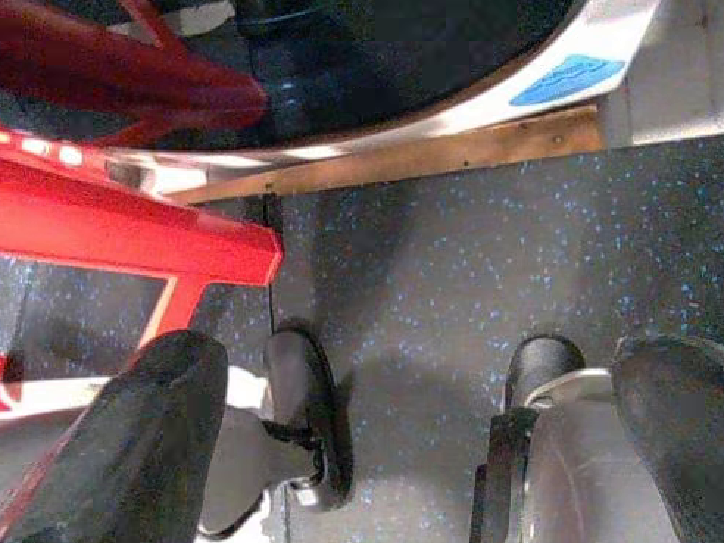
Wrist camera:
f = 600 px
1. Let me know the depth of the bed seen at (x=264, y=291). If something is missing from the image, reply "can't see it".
can't see it
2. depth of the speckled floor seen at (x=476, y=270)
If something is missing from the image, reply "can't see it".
About 598 mm
